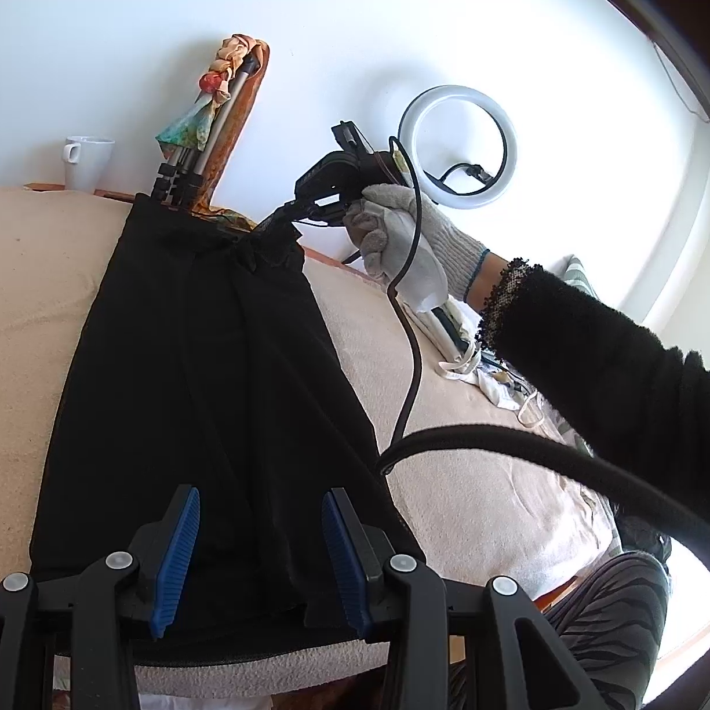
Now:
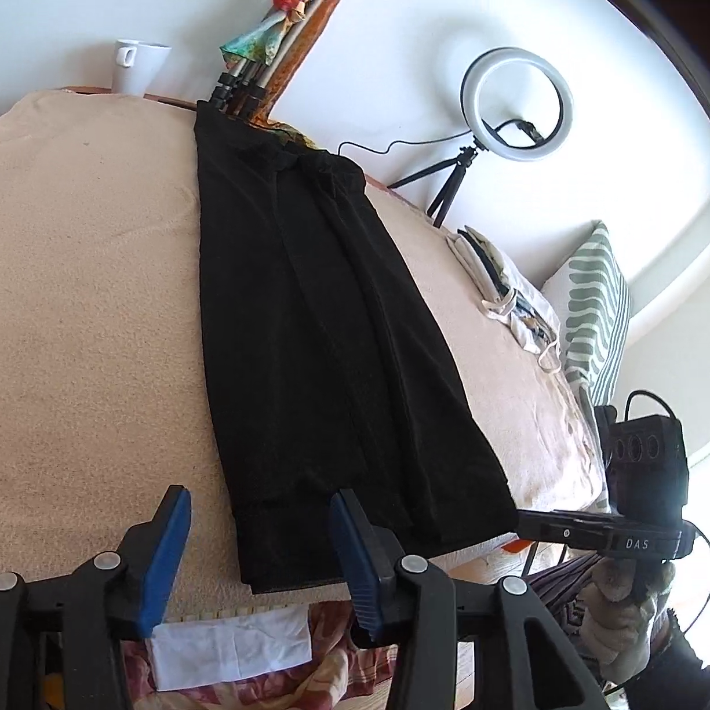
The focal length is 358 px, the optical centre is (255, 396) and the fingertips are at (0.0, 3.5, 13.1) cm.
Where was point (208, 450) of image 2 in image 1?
[26, 515]
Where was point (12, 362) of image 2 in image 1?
out of view
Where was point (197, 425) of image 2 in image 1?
[22, 490]
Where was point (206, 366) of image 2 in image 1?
[50, 437]
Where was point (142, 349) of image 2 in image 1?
out of view
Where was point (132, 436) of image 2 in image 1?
out of view
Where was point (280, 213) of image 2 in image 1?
[180, 293]
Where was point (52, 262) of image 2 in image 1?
out of view
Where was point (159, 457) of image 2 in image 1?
out of view
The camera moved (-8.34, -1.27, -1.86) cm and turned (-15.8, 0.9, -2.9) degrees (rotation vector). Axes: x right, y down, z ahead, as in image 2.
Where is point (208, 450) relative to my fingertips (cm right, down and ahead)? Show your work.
In image 1: (26, 515)
Lens distortion: too large to triangulate
Estimated depth ≈ 15.1 cm
Right of the camera = (x - centre x) * depth / focal length = (208 - 255) * 15.1 / 358 = -2.0 cm
Down from the camera = (y - centre y) * depth / focal length = (450 - 396) * 15.1 / 358 = 2.3 cm
Offset = (right, down, depth) - fingertips = (-2.0, 2.3, 15.1) - (0.0, 3.5, 13.1) = (-2.0, -1.2, 2.0) cm
Between the fingers? no
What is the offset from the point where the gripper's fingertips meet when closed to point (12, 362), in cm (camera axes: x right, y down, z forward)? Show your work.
In image 1: out of view, so can't triangulate
Estimated depth ≈ 12.9 cm
Right of the camera ≈ -10.6 cm
Down from the camera ≈ -1.5 cm
Offset = (right, down, depth) - fingertips = (-10.6, -1.5, 12.9) - (0.0, 3.5, 13.1) = (-10.6, -5.0, -0.2) cm
Between the fingers? no
